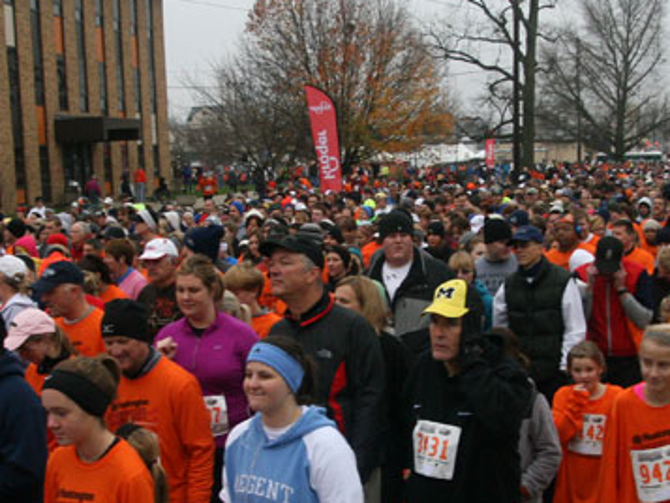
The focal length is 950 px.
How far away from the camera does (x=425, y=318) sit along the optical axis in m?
6.34

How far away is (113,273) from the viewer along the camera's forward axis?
25.9 ft

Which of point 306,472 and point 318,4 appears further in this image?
point 318,4

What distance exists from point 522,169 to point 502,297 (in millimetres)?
33078

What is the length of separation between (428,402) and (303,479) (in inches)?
37.2

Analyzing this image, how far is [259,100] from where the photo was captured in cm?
4155

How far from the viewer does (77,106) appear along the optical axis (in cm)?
4546

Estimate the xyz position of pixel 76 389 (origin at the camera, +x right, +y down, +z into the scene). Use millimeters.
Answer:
(-924, 495, 3420)

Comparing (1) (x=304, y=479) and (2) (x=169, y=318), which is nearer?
(1) (x=304, y=479)

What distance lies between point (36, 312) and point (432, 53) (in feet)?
123

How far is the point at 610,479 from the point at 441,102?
145 feet

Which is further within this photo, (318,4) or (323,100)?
(318,4)

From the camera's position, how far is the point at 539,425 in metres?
4.52

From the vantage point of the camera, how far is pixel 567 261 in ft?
30.1

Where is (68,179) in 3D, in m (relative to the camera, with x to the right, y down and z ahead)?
(-11.97, -3.20, 43.82)

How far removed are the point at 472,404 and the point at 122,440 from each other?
1441mm

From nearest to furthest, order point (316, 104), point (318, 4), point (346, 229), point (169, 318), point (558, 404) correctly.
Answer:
point (558, 404) → point (169, 318) → point (346, 229) → point (316, 104) → point (318, 4)

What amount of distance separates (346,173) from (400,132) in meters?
4.24

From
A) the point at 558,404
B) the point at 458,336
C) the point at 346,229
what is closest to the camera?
the point at 458,336

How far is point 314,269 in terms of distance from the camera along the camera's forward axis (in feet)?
15.9

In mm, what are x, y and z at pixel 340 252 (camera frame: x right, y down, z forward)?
(52, 12, 8007)

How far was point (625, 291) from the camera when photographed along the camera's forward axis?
24.3 feet

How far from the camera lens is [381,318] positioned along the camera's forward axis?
563 cm
